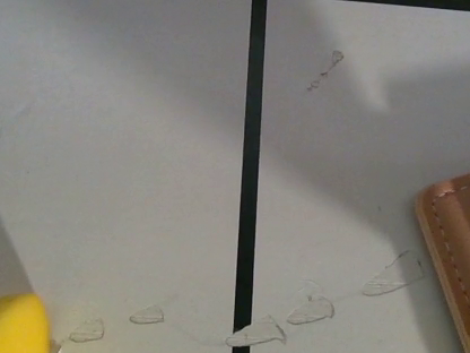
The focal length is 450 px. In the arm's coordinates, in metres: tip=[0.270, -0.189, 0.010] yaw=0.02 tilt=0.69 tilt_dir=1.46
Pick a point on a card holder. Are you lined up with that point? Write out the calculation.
Card holder: pixel (461, 244)
Going straight down, the gripper lands at: (263, 313)
Offset right in the image ≈ 0.046 m
Offset up in the image ≈ 0.015 m
Image right, in the arm's axes = (cos(yaw), sin(yaw)) = (cos(0.02), sin(0.02)) = (1.000, 0.020)
Image up, in the arm's axes = (-sin(yaw), cos(yaw)) = (-0.020, 1.000)
Move = offset right × image right + offset up × image up = 0.046 × (1.000, 0.020) + 0.015 × (-0.020, 1.000) = (0.046, 0.016) m
Target = tip + move = (0.270, -0.189) + (0.046, 0.016) = (0.316, -0.173) m
Distance to move = √(0.046² + 0.016²) = 0.049 m
Lined up (within 0.02 m)? 0.049 ≥ 0.02, so no
